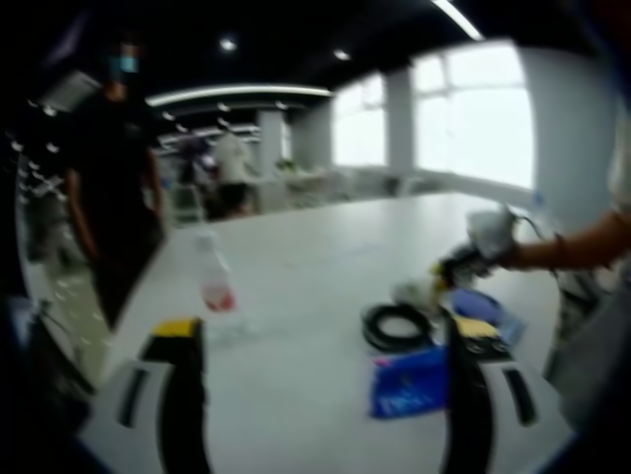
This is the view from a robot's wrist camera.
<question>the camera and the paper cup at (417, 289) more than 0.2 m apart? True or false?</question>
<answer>True.</answer>
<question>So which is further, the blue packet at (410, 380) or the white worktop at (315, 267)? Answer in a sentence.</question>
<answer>Of the blue packet at (410, 380) and the white worktop at (315, 267), the camera is farther from the white worktop.</answer>
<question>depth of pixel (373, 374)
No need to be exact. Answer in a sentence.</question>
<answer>The distance from the camera to pixel (373, 374) is 0.22 m.</answer>
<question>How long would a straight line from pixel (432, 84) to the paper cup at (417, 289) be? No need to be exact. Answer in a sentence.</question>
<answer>As the crow flies, pixel (432, 84) to the paper cup at (417, 289) is 3.02 m.</answer>
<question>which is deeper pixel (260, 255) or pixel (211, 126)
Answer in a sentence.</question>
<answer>Given pixel (260, 255) and pixel (211, 126), the farther one from the lens is pixel (211, 126).</answer>
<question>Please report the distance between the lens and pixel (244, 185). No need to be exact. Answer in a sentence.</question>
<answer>Seen from the camera, pixel (244, 185) lies at a depth of 2.46 m.</answer>
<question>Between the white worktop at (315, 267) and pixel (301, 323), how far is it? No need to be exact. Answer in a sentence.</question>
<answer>As the crow flies, pixel (301, 323) to the white worktop at (315, 267) is 0.20 m.</answer>
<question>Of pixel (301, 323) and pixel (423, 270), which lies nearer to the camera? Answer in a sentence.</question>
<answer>In the depth comparison of pixel (301, 323) and pixel (423, 270), the closer one is pixel (301, 323).</answer>
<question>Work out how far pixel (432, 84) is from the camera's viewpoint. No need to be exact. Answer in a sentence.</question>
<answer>Seen from the camera, pixel (432, 84) lies at a depth of 2.05 m.</answer>
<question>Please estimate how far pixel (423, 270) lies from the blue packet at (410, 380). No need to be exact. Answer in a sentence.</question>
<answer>The straight-line distance between pixel (423, 270) and the blue packet at (410, 380) is 0.33 m.</answer>
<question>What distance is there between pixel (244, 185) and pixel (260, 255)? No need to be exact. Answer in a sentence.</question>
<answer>The Euclidean distance from pixel (244, 185) to pixel (260, 255) measures 2.15 m.</answer>
